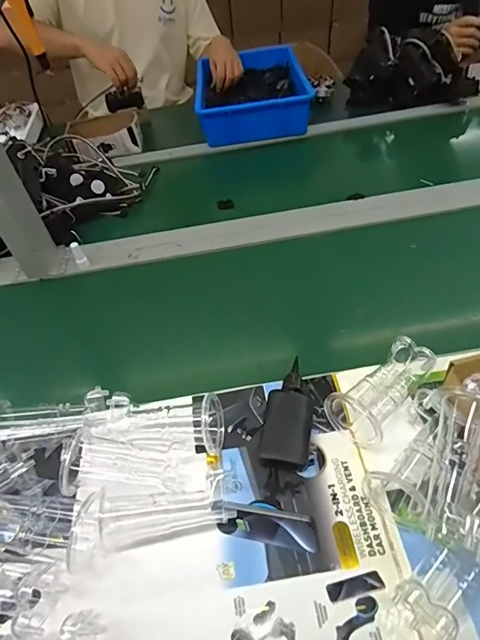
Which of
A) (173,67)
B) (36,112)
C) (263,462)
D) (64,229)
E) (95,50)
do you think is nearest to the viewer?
(263,462)

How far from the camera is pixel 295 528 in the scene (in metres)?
0.428

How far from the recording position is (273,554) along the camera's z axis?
16.31 inches

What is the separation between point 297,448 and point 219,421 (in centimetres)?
9.7

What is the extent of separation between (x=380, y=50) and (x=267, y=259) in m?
0.589

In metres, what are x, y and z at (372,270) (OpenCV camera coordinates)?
(0.284, -0.105, 0.897)

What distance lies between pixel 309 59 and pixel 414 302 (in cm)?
130.9

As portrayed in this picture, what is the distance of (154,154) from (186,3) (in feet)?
1.952

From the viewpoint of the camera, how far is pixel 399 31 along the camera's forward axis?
129.8cm

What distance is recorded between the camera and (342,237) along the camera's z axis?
88.0 centimetres

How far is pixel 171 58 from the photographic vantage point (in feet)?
4.352

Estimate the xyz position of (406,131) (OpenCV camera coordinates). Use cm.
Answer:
(42.6, -48.2, 107.5)

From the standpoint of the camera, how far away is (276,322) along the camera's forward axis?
0.967 m

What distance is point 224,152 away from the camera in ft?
3.481

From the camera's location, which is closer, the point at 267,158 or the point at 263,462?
the point at 263,462

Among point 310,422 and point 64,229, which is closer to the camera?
point 310,422

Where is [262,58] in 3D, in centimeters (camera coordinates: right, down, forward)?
(6.9, -80.1, 128.8)

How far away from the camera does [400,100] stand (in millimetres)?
1064

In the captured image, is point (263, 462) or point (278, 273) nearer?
point (263, 462)

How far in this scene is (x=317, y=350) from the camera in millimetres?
979

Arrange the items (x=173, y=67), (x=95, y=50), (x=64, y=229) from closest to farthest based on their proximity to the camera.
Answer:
1. (x=64, y=229)
2. (x=95, y=50)
3. (x=173, y=67)

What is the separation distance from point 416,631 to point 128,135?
1.048 m

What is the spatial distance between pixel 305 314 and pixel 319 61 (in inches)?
50.68
